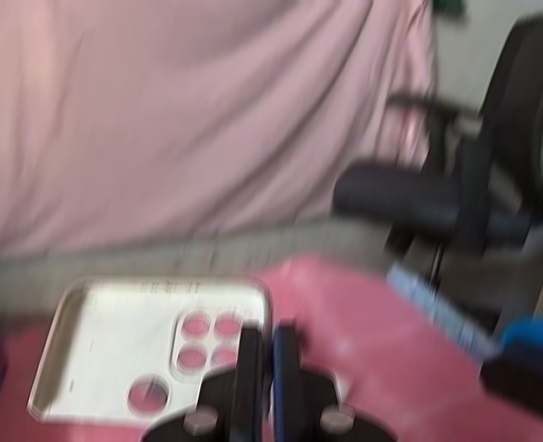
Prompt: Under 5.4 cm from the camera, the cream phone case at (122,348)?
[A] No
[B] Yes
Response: A

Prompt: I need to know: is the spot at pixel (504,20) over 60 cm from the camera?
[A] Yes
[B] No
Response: A

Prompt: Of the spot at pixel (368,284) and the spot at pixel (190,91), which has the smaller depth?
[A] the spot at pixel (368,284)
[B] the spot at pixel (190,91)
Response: A

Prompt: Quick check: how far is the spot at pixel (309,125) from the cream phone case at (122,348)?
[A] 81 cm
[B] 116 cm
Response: B

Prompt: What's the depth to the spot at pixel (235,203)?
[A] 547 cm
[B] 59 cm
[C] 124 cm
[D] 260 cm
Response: C

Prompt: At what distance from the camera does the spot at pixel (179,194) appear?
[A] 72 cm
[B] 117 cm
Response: B

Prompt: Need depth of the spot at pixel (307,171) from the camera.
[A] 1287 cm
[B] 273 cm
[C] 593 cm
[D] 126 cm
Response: D

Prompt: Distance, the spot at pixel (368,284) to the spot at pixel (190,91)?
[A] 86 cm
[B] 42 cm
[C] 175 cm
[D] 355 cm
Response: A

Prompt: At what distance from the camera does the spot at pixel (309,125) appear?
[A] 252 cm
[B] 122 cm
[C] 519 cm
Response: B

